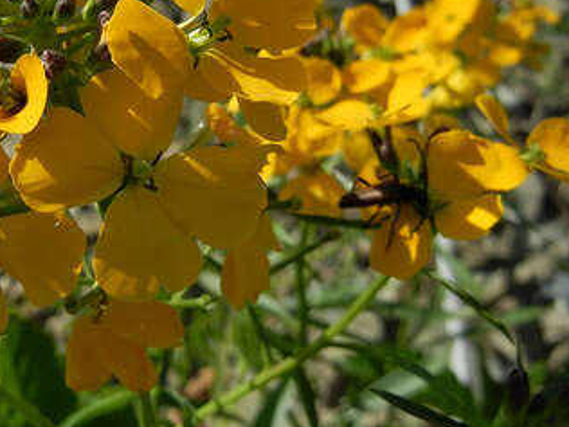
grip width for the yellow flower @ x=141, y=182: 1.9cm
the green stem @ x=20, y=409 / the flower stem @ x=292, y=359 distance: 3.0cm
